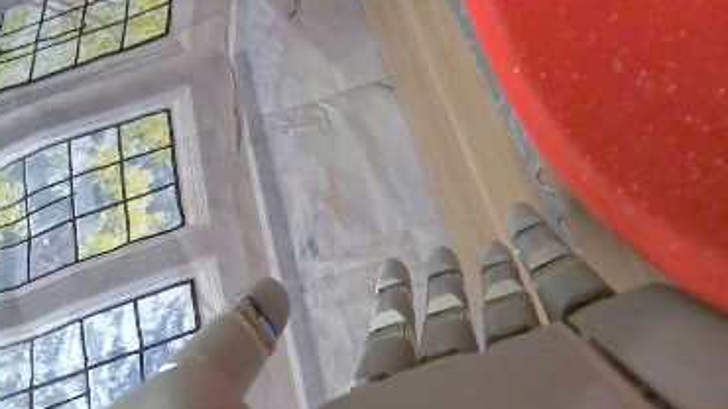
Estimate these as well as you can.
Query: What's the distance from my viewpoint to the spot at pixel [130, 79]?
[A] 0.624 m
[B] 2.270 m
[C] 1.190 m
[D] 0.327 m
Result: [A] 0.624 m
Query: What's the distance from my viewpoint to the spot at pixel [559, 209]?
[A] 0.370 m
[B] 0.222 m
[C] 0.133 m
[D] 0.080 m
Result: [B] 0.222 m
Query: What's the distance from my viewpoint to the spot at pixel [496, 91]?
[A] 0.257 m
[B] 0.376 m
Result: [A] 0.257 m
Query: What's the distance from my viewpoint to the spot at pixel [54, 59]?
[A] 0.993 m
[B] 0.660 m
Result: [B] 0.660 m
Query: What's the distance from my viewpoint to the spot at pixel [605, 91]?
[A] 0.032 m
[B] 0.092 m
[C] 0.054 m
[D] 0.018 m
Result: [B] 0.092 m
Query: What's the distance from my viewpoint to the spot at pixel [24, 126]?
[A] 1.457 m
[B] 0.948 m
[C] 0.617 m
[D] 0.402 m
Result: [C] 0.617 m
